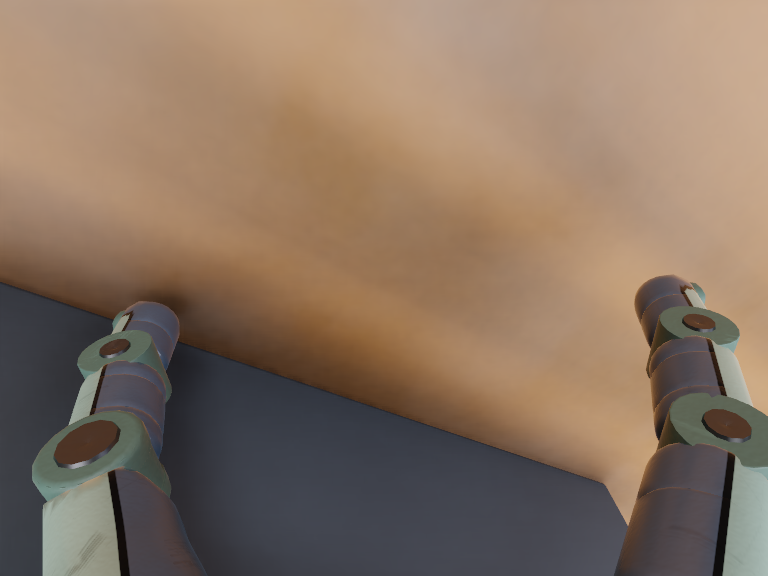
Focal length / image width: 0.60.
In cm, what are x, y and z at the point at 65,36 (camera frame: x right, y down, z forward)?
(-4.8, -3.8, 7.0)

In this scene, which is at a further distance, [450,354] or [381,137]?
[450,354]

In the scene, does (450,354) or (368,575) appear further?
(450,354)

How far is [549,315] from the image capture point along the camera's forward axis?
12.2 centimetres

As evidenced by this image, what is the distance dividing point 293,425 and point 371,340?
0.027 metres

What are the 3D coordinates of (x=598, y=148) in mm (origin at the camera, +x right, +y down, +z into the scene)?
(43, -28, 95)

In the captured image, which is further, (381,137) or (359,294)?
(359,294)

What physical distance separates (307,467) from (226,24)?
0.086 m

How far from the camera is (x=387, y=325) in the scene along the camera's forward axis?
0.378 ft

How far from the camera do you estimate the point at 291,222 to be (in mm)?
94

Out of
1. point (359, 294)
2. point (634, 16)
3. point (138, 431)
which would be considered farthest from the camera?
point (359, 294)

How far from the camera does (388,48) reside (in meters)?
0.078

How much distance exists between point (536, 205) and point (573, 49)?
1.19 inches

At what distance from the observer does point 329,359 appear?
11.9 cm

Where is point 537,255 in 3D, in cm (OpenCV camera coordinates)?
(3.6, -0.8, 10.9)

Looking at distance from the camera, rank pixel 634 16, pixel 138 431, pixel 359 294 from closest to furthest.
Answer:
pixel 138 431 → pixel 634 16 → pixel 359 294

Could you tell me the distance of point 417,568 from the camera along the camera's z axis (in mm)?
101

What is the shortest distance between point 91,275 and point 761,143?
14.2 centimetres

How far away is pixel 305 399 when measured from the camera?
0.118 meters

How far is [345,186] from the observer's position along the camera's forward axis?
0.300ft

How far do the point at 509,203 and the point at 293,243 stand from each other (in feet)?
0.151

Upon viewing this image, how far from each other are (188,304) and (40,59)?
0.165 feet

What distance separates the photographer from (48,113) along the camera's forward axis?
76 mm
